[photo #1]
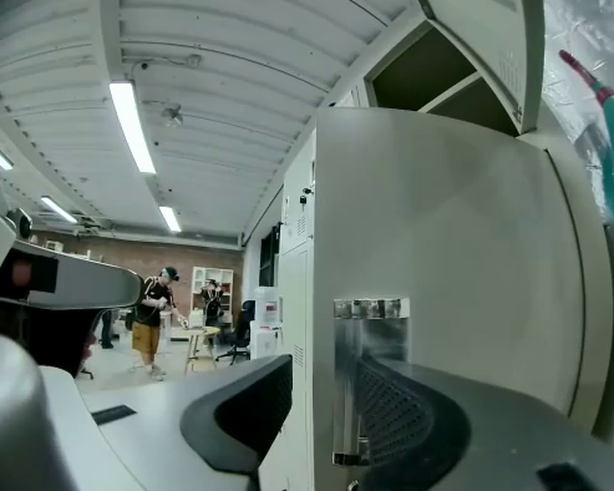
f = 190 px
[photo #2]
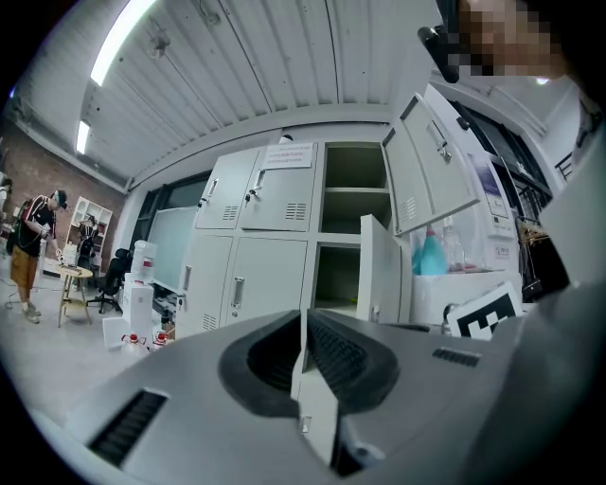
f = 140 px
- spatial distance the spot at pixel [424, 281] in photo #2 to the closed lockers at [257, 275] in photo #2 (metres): 0.49
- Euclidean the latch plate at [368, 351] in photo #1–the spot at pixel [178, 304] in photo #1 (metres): 5.36
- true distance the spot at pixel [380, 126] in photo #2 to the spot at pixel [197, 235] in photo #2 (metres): 1.73
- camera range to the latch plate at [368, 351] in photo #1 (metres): 0.09
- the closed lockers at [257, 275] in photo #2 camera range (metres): 0.46
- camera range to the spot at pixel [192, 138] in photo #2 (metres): 1.50
